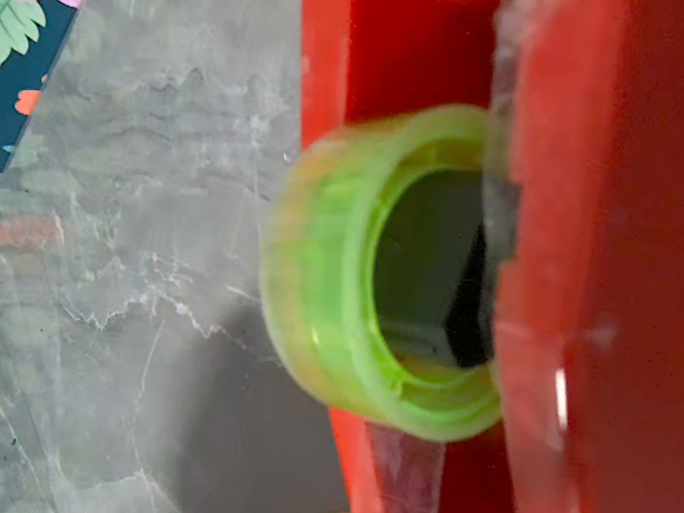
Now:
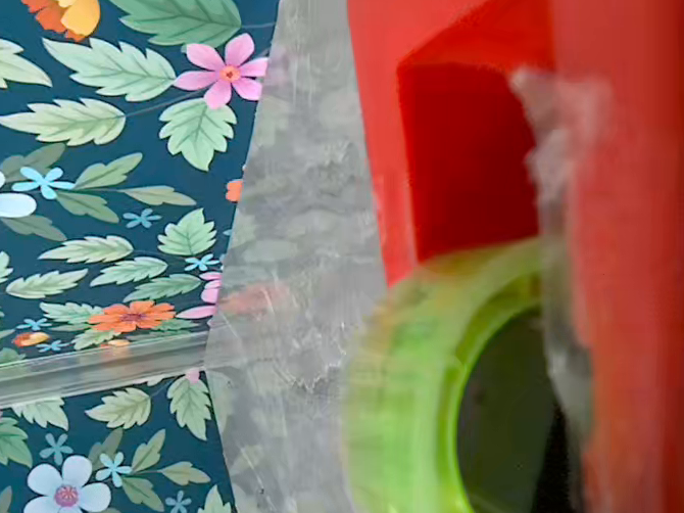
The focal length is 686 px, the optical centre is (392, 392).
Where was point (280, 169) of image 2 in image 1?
[93, 87]
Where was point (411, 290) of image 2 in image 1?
[334, 148]
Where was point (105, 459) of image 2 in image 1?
out of view
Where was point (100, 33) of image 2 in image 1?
out of view
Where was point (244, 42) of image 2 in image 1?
out of view
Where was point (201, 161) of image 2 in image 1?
out of view
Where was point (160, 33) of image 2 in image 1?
out of view
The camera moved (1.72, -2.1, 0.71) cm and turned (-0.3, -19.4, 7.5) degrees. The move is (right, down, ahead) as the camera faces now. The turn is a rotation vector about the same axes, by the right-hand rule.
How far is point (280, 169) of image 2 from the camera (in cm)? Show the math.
Same point in image 1: (93, 87)
Lens distortion: small, but non-square pixels can throw off triangulation
Estimated depth ≈ 35.6 cm
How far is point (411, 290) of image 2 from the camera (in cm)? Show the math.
Same point in image 1: (334, 148)
Lens distortion: small, but non-square pixels can throw off triangulation
Estimated depth ≈ 7.9 cm
